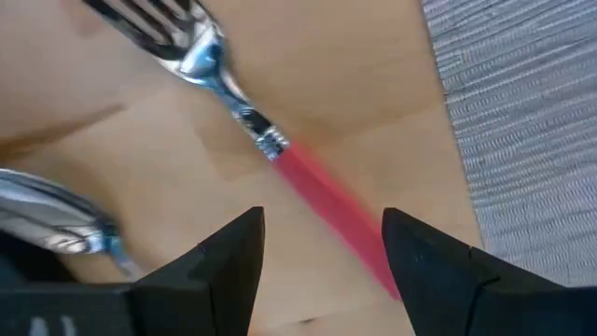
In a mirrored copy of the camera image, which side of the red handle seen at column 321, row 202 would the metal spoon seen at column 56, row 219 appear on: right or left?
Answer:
right
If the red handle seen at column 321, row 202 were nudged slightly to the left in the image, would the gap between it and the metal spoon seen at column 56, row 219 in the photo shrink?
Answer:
yes
